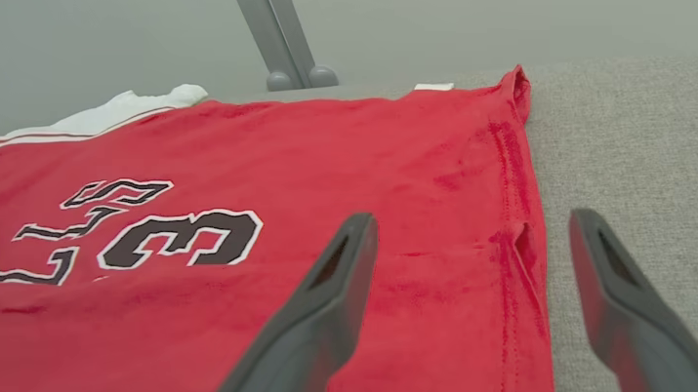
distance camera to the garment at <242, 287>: 23 centimetres
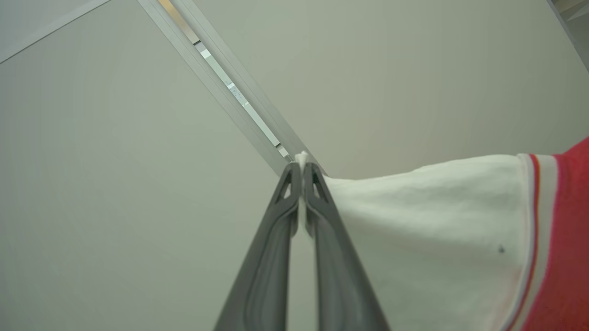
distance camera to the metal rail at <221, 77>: 47 centimetres
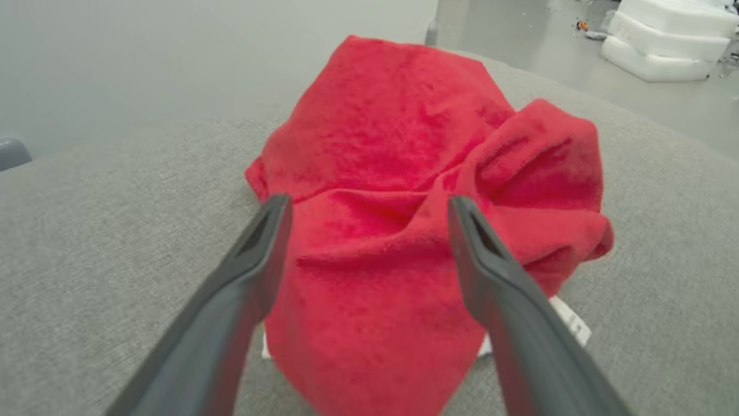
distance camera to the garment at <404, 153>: 16 centimetres
